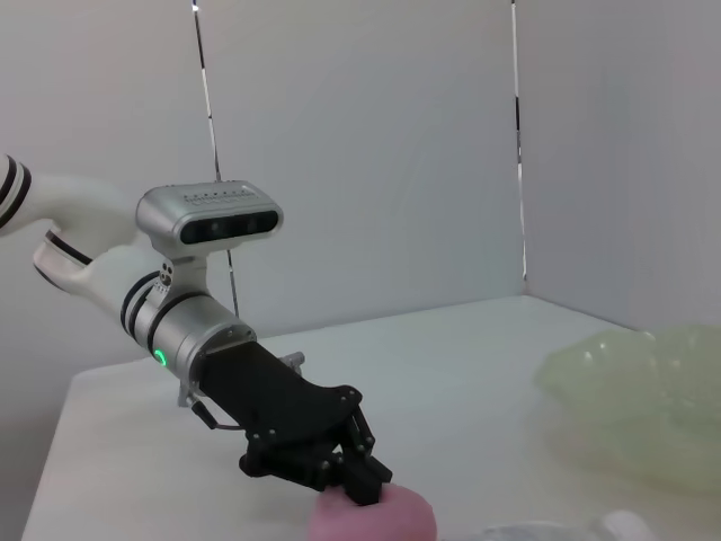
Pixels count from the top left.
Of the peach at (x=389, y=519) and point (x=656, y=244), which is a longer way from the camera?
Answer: Point (x=656, y=244).
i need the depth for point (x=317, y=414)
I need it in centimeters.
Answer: 38.2 cm.
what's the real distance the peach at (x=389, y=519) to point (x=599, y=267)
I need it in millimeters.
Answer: 516 mm.
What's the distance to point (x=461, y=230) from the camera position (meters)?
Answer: 0.913 m.
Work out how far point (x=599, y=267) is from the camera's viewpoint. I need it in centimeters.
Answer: 78.7 cm.
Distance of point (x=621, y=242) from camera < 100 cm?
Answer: Yes.
